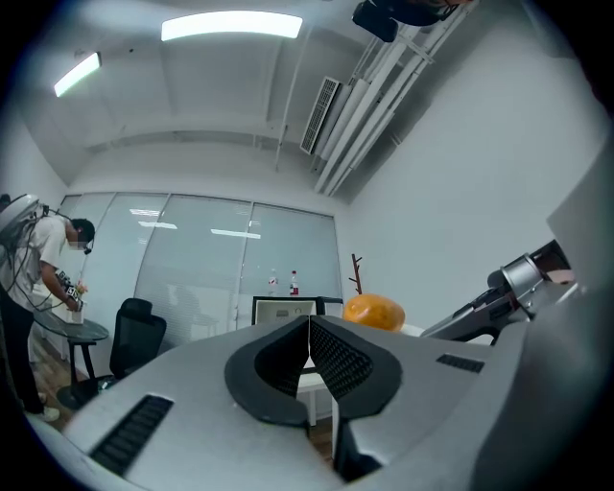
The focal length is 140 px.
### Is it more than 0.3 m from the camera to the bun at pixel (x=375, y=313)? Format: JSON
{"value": false}

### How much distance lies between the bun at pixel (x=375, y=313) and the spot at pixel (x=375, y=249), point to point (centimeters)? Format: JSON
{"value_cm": 147.5}

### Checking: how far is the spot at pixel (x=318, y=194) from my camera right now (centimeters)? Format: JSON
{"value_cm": 203.4}

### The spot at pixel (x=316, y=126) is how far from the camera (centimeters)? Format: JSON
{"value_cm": 131.3}

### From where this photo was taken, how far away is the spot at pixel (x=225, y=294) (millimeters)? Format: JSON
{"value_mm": 1175}

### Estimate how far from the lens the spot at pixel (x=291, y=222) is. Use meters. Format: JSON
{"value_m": 1.707}

